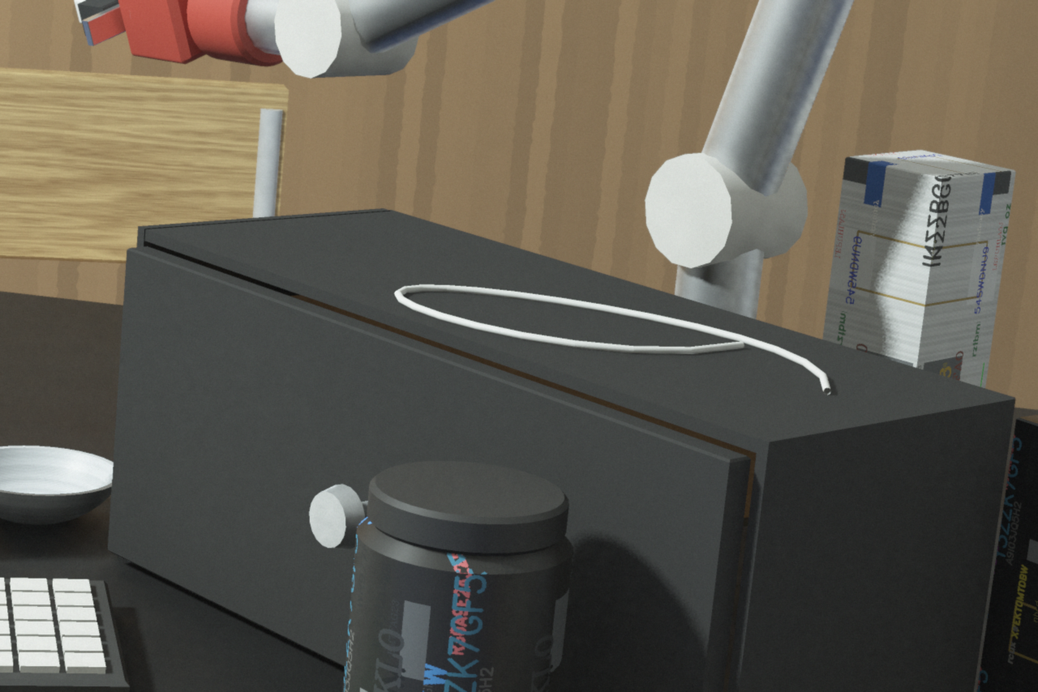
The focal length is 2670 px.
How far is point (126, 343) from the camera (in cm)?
126.6
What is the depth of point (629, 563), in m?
1.036
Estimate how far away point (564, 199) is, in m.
4.503
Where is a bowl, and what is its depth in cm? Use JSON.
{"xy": [51, 484], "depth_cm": 138.9}
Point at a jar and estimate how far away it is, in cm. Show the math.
Position in the image: (459, 582)
Endpoints: (352, 572), (568, 590)
Size in the image = sqrt((568 - 352)^2 + (590 - 572)^2) = 217 px
True size: about 8.1 cm
Distance from the camera = focal length * true size / size in the image = 2670 * 8.1 / 217 = 99.7 cm
